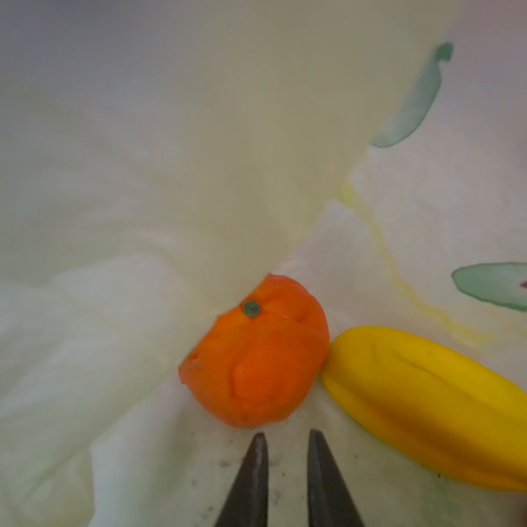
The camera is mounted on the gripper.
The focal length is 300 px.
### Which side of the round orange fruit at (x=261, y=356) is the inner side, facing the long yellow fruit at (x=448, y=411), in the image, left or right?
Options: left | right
right

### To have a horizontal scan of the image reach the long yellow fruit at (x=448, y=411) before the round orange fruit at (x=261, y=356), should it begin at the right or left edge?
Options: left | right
right

